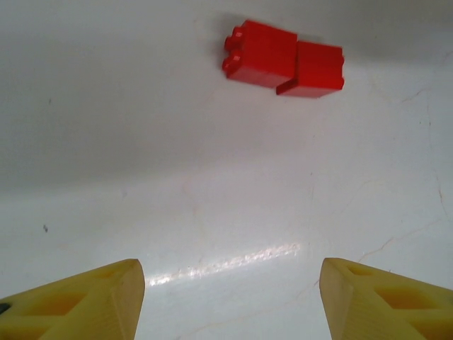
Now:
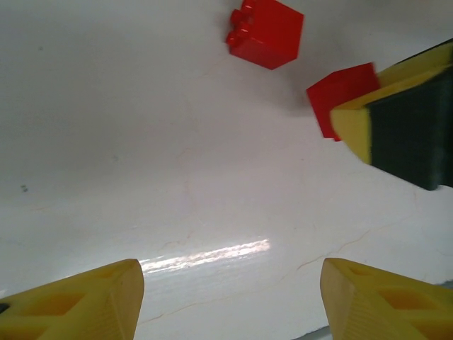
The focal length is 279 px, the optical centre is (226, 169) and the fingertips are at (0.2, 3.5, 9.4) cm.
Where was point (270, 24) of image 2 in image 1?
[263, 48]
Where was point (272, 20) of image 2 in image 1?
[264, 44]
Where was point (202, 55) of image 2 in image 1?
[200, 84]
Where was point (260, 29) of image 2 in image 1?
[253, 53]
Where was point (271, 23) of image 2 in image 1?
[263, 46]
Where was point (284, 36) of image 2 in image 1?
[279, 57]
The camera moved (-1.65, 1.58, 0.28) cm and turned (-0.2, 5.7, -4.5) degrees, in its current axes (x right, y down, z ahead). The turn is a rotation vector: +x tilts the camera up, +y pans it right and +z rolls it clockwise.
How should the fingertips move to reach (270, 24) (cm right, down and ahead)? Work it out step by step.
Same point in image 1: (263, 48)
Lens distortion: small
Corrected for the turn = (263, 48) rotated by (0.2, -5.7, 4.5) degrees = (244, 50)
Shift in x = 244 − 270 = -26 px
Pixels from centre = 244 − 226 = 18 px
Depth = (focal length × move right − pixels from centre × move ahead) / shift = (279 × (-1.65) − 18 × 0.28) / (-26) = (-460.35 − 5.04) / (-26) = -465.39 / (-26) = 17.9 cm
Right of the camera = (x − centre x) × depth / focal length = (270 − 226) × 17.9 / 279 = 2.8 cm
Down from the camera = (y − centre y) × depth / focal length = (24 − 169) × 17.9 / 279 = -9.3 cm
From the fingertips = (right, down, depth) − fingertips = (2.8, -9.3, 17.9) − (0.2, 3.5, 9.4) = (2.6, -12.8, 8.5) cm
Between the fingers? no
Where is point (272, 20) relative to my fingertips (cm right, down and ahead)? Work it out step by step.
Same point in image 1: (264, 44)
Lens distortion: small
Corrected for the turn = (264, 44) rotated by (0.2, -5.7, 4.5) degrees = (246, 46)
Shift in x = 246 − 272 = -26 px
Pixels from centre = 246 − 226 = 20 px
Depth = (focal length × move right − pixels from centre × move ahead) / shift = (279 × (-1.65) − 20 × 0.28) / (-26) = (-460.35 − 5.6) / (-26) = -465.95 / (-26) = 17.9 cm
Right of the camera = (x − centre x) × depth / focal length = (272 − 226) × 17.9 / 279 = 3.0 cm
Down from the camera = (y − centre y) × depth / focal length = (20 − 169) × 17.9 / 279 = -9.6 cm
From the fingertips = (right, down, depth) − fingertips = (3.0, -9.6, 17.9) − (0.2, 3.5, 9.4) = (2.8, -13.1, 8.5) cm
Between the fingers? no
